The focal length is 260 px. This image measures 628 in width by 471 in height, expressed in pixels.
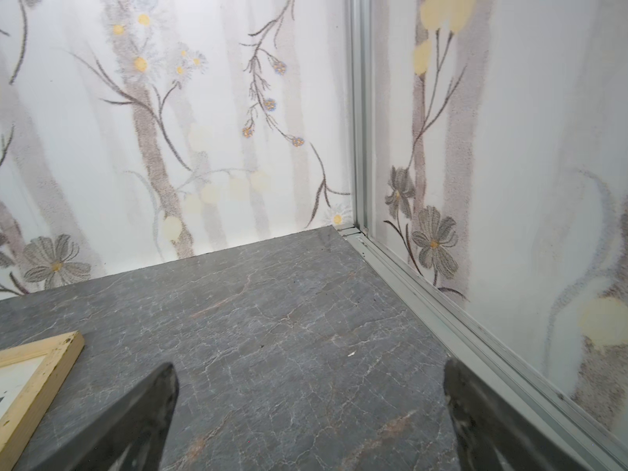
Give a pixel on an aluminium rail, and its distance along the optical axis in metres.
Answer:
(433, 301), 0.391 metres

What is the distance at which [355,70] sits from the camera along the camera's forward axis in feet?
1.63

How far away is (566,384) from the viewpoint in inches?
10.73

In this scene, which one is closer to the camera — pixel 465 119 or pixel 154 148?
pixel 465 119

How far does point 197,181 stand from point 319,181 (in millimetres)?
248

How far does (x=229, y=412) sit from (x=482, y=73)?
407mm

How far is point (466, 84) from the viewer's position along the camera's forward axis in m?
0.30

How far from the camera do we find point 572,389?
0.27 meters

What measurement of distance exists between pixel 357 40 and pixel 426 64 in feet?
0.58

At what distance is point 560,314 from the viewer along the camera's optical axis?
26.4cm

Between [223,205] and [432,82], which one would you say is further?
[223,205]

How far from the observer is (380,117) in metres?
0.48

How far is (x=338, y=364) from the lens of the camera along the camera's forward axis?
0.914ft

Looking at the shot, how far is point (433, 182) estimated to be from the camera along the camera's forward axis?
391 mm

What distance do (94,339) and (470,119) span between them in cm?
53.0

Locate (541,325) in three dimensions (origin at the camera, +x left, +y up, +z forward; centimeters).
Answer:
(-23.6, -8.7, 28.4)

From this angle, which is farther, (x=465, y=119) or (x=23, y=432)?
(x=465, y=119)

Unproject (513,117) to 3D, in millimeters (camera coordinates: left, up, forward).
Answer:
(-198, 110, 264)
